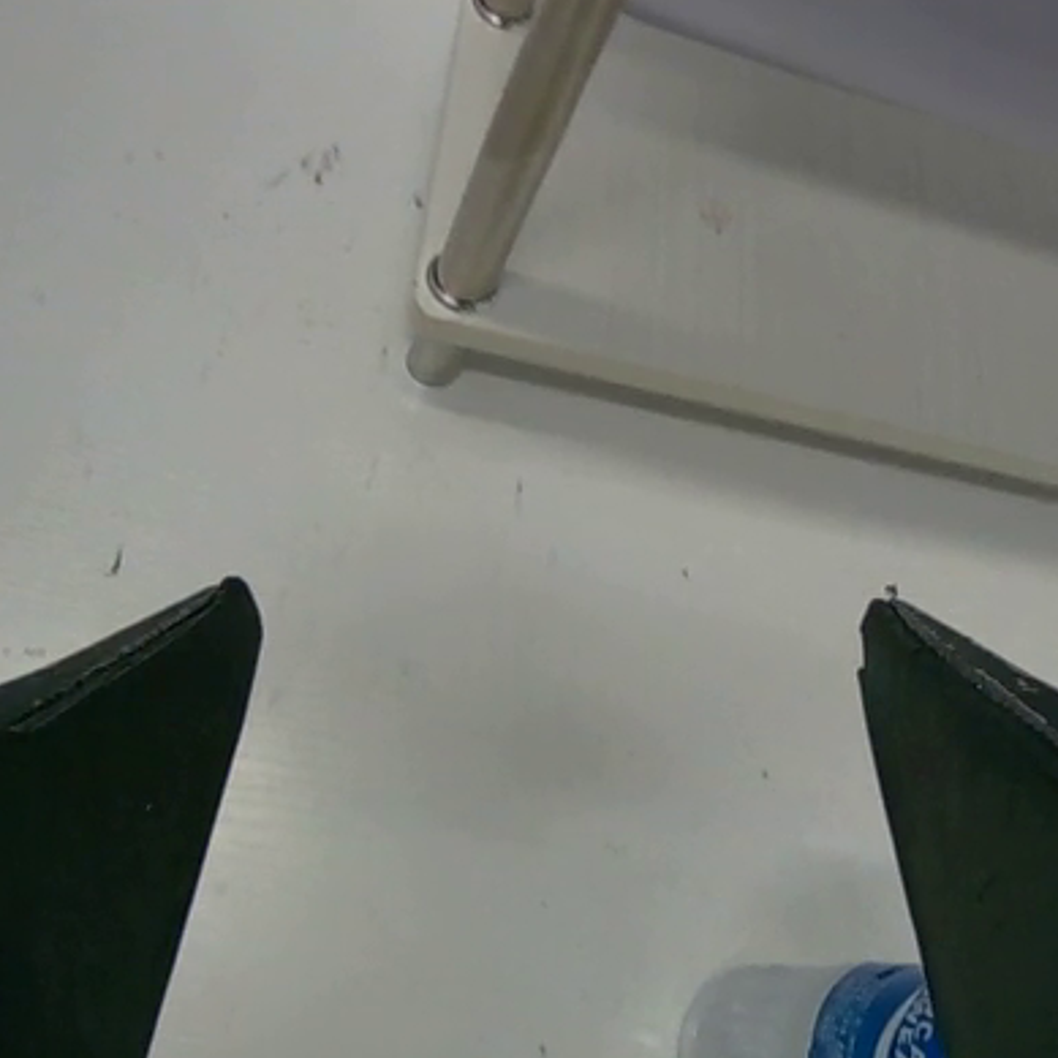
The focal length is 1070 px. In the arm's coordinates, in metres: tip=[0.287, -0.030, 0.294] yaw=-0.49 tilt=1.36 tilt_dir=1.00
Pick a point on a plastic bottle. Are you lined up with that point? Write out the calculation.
Plastic bottle: pixel (792, 1053)
Where the gripper would land if it went straight down: (317, 865)
Error right in the image ≈ 0.146 m
Error up in the image ≈ -0.058 m
Image right, in the arm's axes = (cos(yaw), sin(yaw)) = (cos(-0.49), sin(-0.49)) = (0.882, -0.471)
Image up, in the arm's axes = (-sin(yaw), cos(yaw)) = (0.471, 0.882)
Move = error right * image right + error up * image up = 0.146 * (0.882, -0.471) + (-0.058) * (0.471, 0.882) = (0.101, -0.120) m
Goal = tip + move = (0.287, -0.030) + (0.101, -0.120) = (0.388, -0.150) m
Distance to move = sqrt(0.101^2 + (-0.120)^2) = 0.157 m
Lined up (within 0.02 m)? 0.157 >= 0.02, so no
